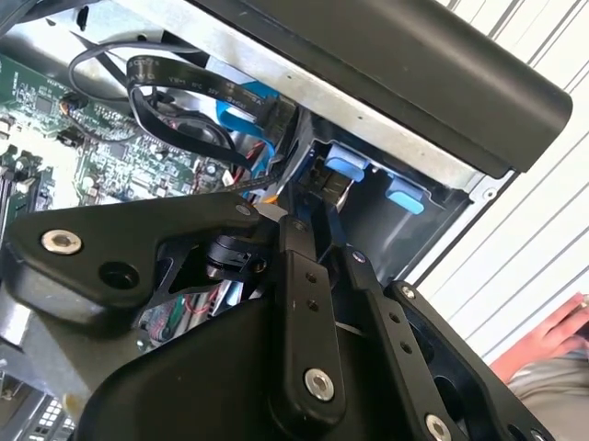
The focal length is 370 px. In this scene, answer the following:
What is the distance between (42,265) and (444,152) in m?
0.127

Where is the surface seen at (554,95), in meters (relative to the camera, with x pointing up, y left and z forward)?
(0.045, -0.093, 0.129)

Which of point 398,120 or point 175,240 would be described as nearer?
point 175,240

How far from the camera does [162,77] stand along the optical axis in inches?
3.75

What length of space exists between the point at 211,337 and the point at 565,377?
816 millimetres

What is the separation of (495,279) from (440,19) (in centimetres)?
33.8

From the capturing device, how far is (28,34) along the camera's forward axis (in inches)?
10.18

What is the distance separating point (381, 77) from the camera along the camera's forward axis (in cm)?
12.1

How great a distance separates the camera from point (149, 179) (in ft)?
0.986

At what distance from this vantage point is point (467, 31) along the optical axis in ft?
0.394

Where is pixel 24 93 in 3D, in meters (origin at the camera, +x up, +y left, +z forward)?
(0.095, 0.201, 0.268)

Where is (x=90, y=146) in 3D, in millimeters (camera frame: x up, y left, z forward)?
(59, 162, 287)

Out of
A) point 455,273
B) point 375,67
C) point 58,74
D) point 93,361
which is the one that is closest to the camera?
point 93,361

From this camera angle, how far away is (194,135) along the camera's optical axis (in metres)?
0.288

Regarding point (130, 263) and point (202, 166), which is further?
point (202, 166)

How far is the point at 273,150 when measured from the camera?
0.654ft

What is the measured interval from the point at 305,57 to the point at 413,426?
10.6 centimetres

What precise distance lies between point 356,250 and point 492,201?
0.209 ft

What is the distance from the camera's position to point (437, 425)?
6.4 centimetres

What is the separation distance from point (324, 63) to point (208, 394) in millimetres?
103

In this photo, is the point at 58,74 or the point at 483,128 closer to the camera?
the point at 483,128

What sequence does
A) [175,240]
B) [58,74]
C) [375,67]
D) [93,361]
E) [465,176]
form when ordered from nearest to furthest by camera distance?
1. [93,361]
2. [175,240]
3. [375,67]
4. [465,176]
5. [58,74]

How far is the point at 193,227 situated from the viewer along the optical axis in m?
0.092
